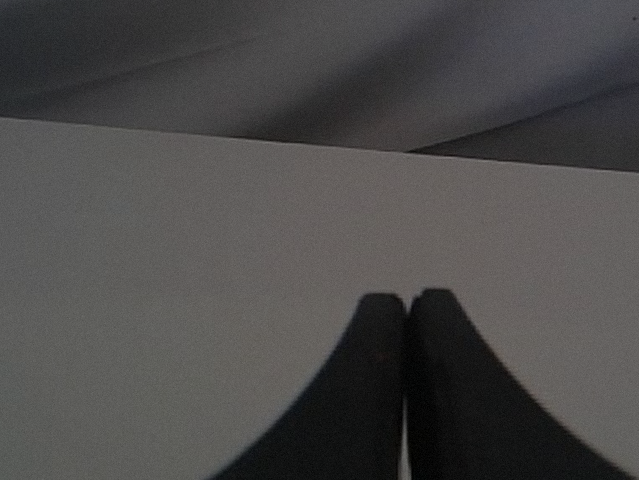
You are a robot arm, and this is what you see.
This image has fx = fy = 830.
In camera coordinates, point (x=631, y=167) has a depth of 97 cm.
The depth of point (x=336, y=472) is 7 cm.
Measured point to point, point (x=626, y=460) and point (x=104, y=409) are 25 cm apart.
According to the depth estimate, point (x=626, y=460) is 39 cm from the camera.
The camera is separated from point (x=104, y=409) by 43 cm.
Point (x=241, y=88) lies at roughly 97 cm from the camera.
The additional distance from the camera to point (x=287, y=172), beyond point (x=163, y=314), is 18 cm.
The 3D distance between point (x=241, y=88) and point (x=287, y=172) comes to 32 cm.
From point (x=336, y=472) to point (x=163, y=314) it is 44 cm.
